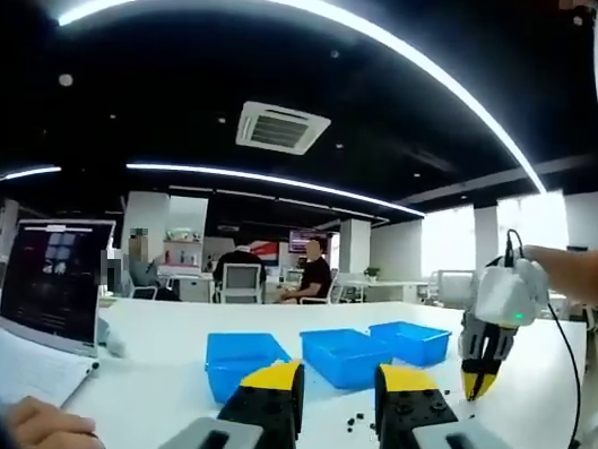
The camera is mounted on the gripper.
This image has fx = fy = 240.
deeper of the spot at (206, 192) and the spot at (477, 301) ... The spot at (206, 192).
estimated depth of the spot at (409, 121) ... 95 inches.
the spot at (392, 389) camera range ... 3 inches.
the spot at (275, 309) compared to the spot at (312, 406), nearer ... The spot at (312, 406).
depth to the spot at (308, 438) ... 7 inches.
